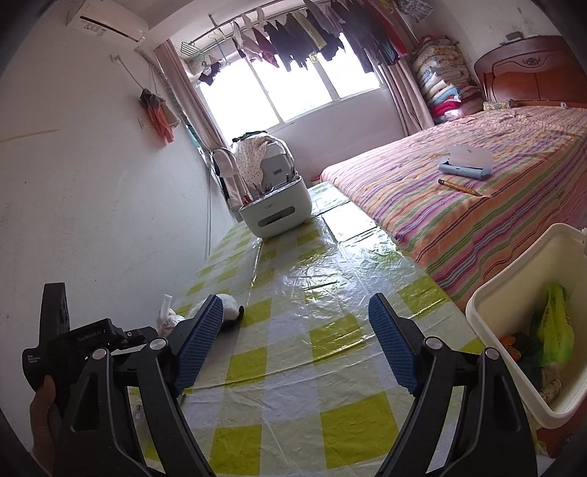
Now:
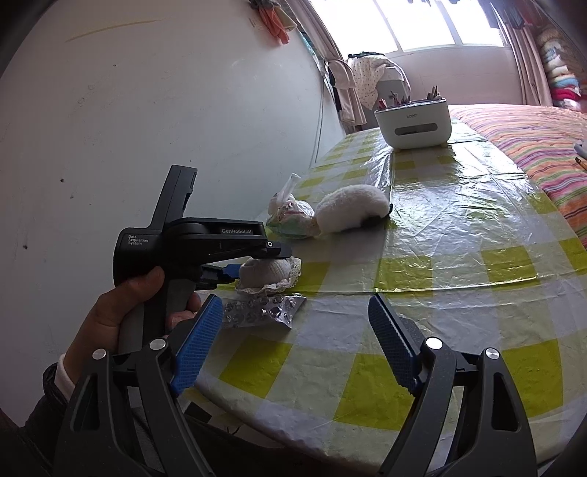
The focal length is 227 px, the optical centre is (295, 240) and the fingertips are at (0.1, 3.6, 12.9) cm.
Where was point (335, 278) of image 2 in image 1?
[203, 376]
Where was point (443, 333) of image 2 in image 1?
[270, 406]
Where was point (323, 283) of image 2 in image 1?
[196, 382]
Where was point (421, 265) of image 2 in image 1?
[259, 355]
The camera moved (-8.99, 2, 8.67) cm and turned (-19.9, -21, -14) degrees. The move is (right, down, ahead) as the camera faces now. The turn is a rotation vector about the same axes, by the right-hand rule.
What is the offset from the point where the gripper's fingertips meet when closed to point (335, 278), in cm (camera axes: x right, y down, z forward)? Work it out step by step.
In image 1: (203, 376)
Lens distortion: too large to triangulate
Estimated depth ~ 23.4 cm
Right of the camera = (x - centre x) * depth / focal length = (335 - 295) * 23.4 / 227 = 4.1 cm
Down from the camera = (y - centre y) * depth / focal length = (278 - 240) * 23.4 / 227 = 3.9 cm
Offset = (right, down, depth) - fingertips = (4.1, 3.9, 23.4) - (0.1, 3.6, 12.9) = (4.0, 0.3, 10.5) cm
If I closed now, would that point be between the fingertips? no
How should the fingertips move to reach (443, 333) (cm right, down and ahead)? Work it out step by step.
In image 1: (270, 406)
Lens distortion: too large to triangulate
Estimated depth ~ 13.0 cm
Right of the camera ~ 10.9 cm
Down from the camera ~ 6.8 cm
Offset = (right, down, depth) - fingertips = (10.9, 6.8, 13.0) - (0.1, 3.6, 12.9) = (10.8, 3.2, 0.1) cm
If I closed now, would that point be between the fingertips? no
